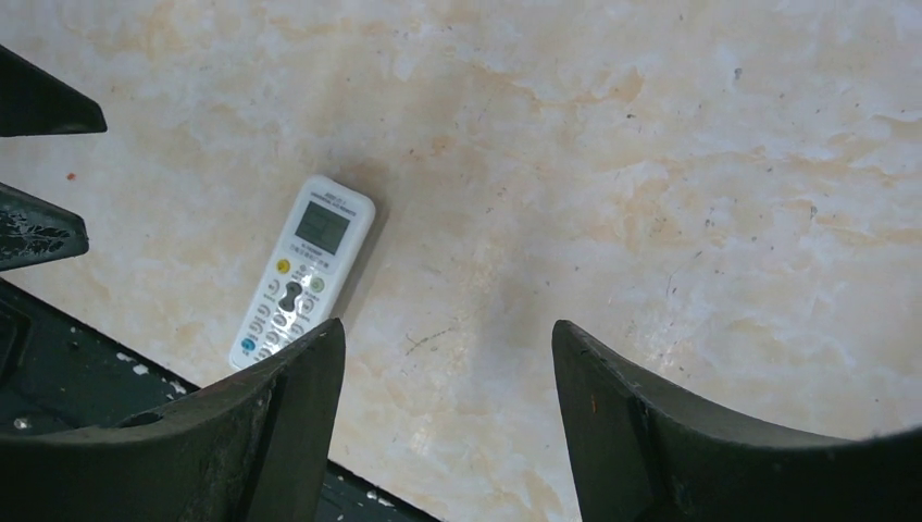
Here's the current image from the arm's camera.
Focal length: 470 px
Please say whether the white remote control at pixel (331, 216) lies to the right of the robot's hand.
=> no
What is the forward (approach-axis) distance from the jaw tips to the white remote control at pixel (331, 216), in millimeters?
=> 120
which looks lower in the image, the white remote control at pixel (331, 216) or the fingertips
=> the fingertips
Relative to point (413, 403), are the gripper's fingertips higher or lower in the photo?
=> higher
